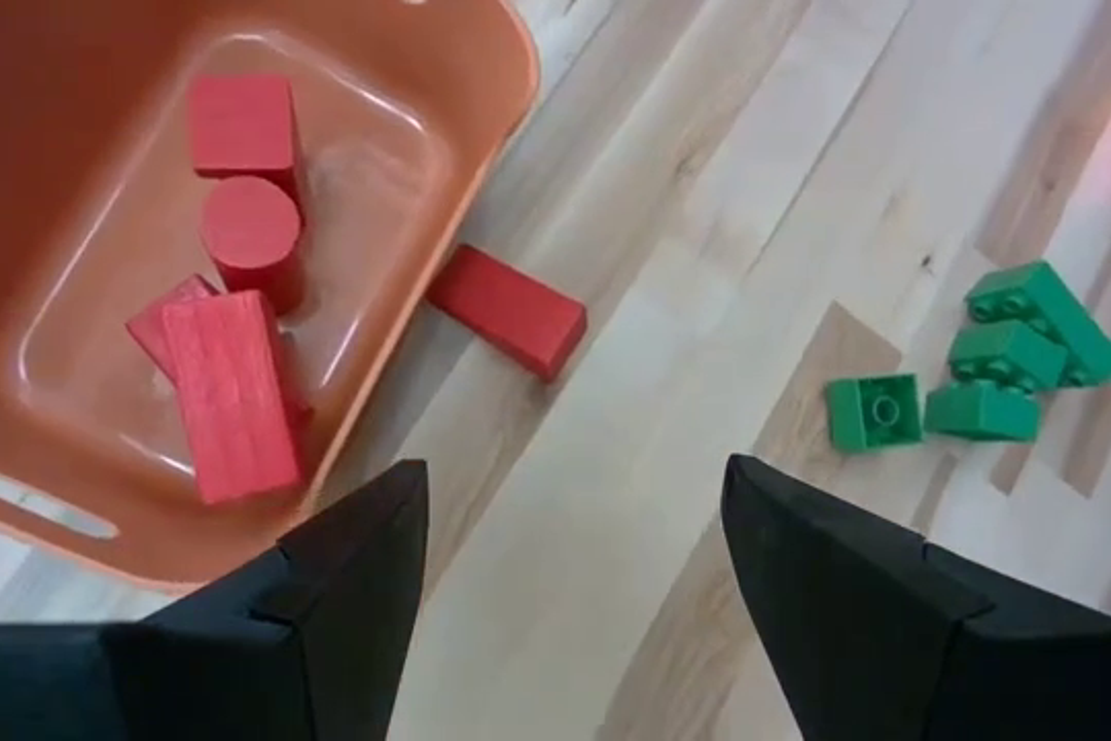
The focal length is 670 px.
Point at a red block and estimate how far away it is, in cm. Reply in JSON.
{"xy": [494, 299], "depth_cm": 27.2}
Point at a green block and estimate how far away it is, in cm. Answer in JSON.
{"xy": [873, 412], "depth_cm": 29.5}
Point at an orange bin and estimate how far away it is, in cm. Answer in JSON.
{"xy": [27, 192], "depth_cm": 22.4}
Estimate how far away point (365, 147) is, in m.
0.275
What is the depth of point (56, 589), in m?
0.240
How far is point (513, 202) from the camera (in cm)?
29.0
